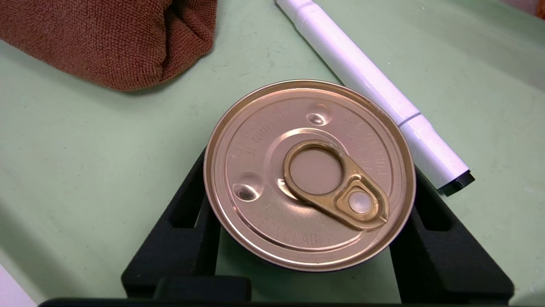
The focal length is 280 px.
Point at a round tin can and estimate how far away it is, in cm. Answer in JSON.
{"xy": [309, 169], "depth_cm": 8.6}
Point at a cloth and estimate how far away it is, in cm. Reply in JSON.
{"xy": [124, 43], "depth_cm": 11.3}
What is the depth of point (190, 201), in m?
0.091
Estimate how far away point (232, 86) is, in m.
0.147
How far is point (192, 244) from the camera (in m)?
0.074
